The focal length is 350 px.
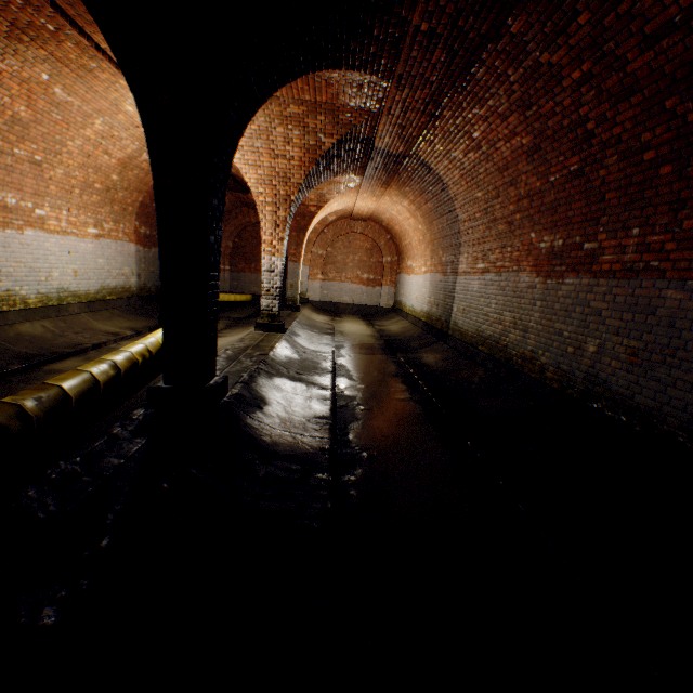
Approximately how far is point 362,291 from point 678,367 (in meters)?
15.7

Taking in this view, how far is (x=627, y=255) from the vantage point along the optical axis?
393 centimetres

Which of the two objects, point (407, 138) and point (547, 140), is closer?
point (547, 140)

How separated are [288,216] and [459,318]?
490 centimetres

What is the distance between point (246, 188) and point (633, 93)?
1222cm

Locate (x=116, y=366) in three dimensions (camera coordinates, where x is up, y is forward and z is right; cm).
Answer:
(-25, 425, -282)

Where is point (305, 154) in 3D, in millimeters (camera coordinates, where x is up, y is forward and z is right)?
(3904, 7039, -825)

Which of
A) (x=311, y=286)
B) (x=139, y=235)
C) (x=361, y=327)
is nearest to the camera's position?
(x=139, y=235)

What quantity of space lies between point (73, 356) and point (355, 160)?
7.45 meters

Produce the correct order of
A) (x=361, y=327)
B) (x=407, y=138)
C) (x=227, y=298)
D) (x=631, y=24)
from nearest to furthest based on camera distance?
(x=631, y=24) < (x=407, y=138) < (x=361, y=327) < (x=227, y=298)

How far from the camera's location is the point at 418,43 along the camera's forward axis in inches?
160

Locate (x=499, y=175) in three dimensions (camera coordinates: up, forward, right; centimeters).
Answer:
(306, 621, 275)

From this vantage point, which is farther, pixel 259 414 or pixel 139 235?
pixel 139 235

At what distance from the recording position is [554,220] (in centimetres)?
518

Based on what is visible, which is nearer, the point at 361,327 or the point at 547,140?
the point at 547,140

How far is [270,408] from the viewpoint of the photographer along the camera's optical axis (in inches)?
174

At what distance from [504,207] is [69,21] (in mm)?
6951

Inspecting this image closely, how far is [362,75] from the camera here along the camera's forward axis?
4.86 m

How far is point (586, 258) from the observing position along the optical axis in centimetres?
456

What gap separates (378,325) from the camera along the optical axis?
14.4 m

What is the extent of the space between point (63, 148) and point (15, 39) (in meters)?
2.63

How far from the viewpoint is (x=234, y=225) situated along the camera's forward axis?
1727 cm

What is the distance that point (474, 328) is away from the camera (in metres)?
7.93
